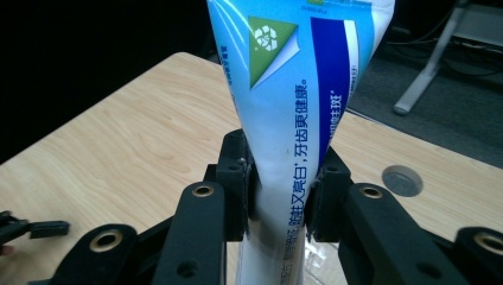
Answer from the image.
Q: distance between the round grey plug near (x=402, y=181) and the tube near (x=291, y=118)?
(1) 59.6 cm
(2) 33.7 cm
2

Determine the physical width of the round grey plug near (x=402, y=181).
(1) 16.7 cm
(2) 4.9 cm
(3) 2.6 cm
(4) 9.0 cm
2

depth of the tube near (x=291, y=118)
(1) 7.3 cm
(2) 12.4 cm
1

